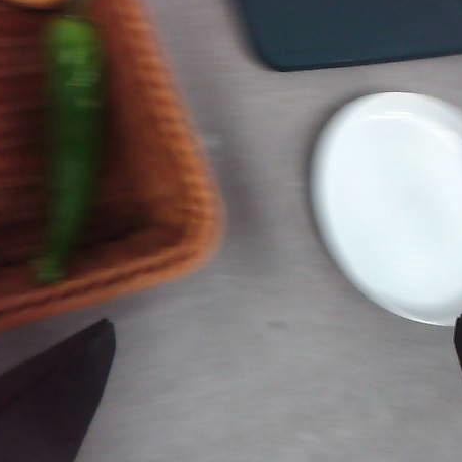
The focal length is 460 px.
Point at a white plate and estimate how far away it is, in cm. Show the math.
Pixel: (419, 208)
Edge pixels: (395, 93), (444, 324)
Size in pixels = sqrt((444 - 395)**2 + (324 - 93)**2) = 236 px
Real size ~ 19.0 cm
Depth = focal length * real size / size in pixels = 460 * 19.0 / 236 = 37.0 cm
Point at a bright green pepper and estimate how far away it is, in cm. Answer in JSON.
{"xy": [72, 45], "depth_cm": 26.8}
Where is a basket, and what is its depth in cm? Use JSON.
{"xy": [153, 228], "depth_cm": 27.4}
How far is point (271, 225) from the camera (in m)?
0.332
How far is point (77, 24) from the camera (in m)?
0.270
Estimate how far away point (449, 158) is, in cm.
40.2
